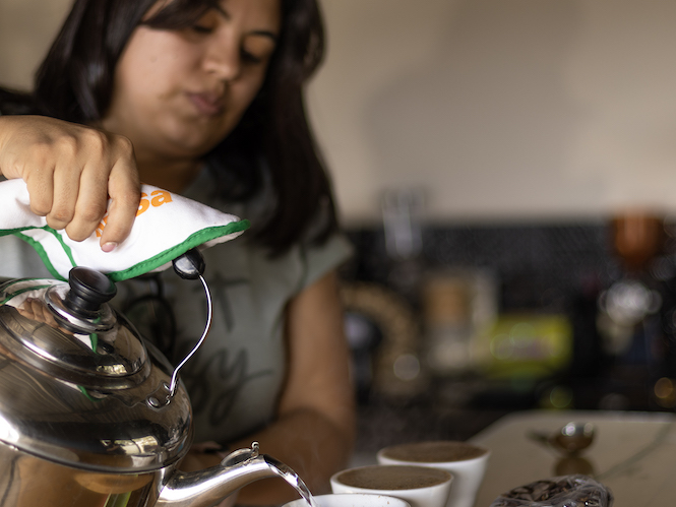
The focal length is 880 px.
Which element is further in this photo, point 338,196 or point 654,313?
point 338,196

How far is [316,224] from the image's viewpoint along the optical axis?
1.38 meters

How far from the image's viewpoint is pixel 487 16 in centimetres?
258

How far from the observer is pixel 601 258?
2.48 meters

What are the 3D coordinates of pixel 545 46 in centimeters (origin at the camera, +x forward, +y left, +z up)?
(253, -59, 59)

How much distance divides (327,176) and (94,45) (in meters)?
0.44

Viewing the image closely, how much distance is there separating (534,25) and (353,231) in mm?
807

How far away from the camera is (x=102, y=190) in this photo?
26.4 inches

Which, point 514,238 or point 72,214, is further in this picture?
point 514,238

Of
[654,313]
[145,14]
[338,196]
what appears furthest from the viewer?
[338,196]

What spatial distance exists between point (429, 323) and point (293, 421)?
53.1 inches

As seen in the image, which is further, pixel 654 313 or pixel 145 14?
pixel 654 313

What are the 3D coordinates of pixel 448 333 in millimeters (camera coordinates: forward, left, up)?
(2481, -312, -226)

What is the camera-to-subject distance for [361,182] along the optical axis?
276 centimetres

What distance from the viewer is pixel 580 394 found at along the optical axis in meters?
2.20

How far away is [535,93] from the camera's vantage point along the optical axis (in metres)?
2.54

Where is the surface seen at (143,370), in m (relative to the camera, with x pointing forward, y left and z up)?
(0.69, 0.15, -0.09)

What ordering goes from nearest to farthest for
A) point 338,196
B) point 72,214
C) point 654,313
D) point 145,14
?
1. point 72,214
2. point 145,14
3. point 654,313
4. point 338,196

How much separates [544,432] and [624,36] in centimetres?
156

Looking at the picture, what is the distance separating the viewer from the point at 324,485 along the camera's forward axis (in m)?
1.01

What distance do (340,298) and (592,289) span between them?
1.24m

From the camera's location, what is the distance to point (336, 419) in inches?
51.3

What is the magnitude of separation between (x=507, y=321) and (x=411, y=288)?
333 mm
